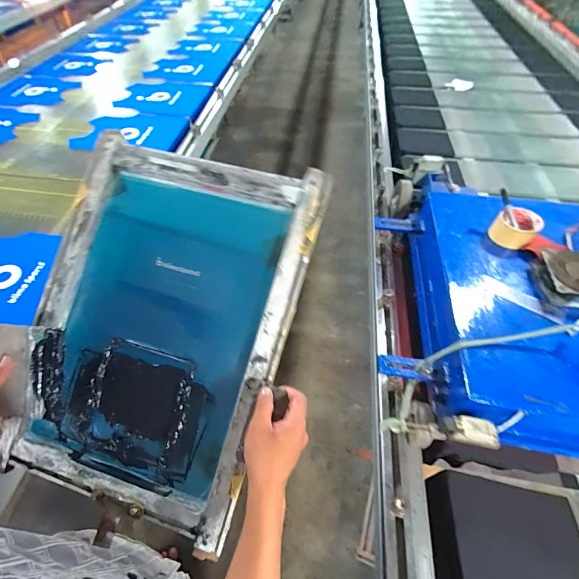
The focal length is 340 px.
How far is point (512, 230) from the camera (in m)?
0.718
